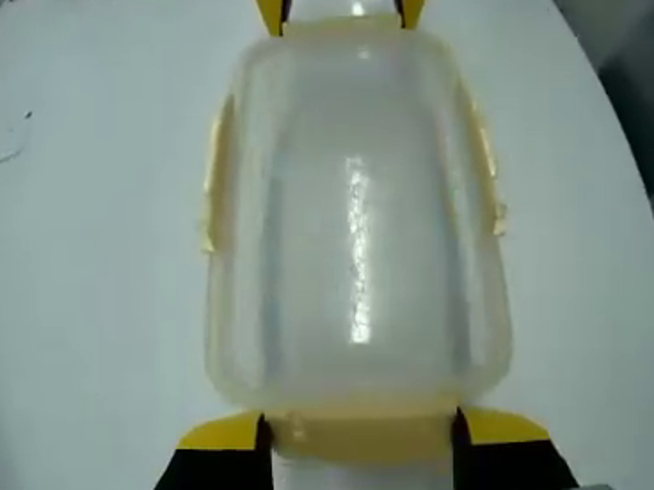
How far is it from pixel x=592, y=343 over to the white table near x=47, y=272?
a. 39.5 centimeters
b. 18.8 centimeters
a

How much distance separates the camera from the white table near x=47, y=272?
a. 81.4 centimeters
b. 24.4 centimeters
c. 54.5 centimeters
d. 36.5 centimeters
b

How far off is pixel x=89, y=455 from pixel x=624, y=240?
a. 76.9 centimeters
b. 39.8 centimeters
b

